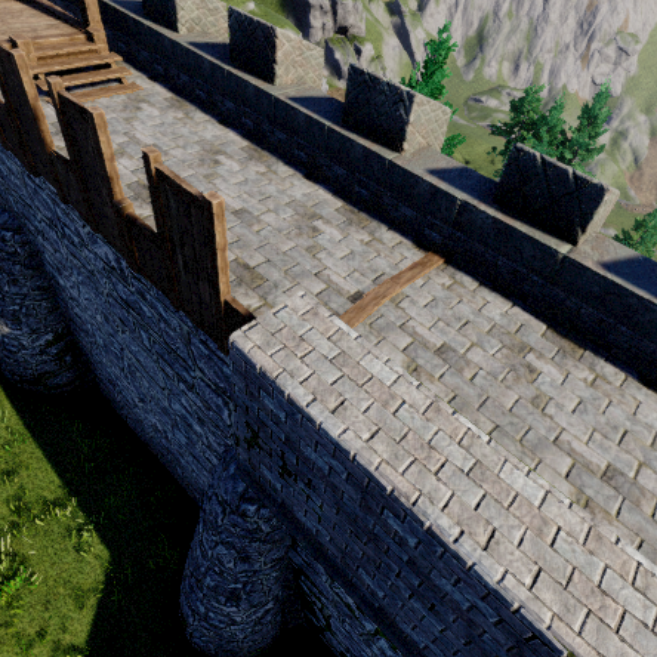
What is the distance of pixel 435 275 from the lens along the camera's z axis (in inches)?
275

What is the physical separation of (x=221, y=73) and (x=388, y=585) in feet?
29.2

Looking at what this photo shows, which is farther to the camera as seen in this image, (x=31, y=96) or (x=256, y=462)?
(x=31, y=96)

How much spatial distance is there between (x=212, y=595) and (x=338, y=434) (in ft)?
21.4

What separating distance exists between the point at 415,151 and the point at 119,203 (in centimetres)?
441

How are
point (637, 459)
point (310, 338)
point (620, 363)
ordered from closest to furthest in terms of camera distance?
point (310, 338) → point (637, 459) → point (620, 363)

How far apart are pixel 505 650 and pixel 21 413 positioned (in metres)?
13.3

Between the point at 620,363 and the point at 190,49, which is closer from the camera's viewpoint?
the point at 620,363

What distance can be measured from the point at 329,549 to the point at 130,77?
10386mm

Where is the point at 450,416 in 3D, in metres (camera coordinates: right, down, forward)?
(1.10, 0.76, 4.18)

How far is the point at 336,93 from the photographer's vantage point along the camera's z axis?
46709mm

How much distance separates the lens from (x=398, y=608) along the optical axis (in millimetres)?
4891

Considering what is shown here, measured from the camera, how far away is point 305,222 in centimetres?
757

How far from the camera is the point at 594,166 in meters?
66.2

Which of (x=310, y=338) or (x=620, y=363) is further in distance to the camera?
(x=620, y=363)

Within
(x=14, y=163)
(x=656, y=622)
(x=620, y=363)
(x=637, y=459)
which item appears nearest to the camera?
(x=656, y=622)

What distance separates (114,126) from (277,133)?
3.05 m

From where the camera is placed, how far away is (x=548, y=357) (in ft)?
20.1

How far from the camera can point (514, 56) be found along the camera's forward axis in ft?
228

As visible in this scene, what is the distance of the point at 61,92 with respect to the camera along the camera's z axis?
18.4ft

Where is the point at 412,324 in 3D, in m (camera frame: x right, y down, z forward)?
(1.15, -0.07, 6.29)

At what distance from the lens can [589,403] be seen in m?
5.67

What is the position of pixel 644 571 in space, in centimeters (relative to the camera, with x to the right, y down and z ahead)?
(233, 177, 344)
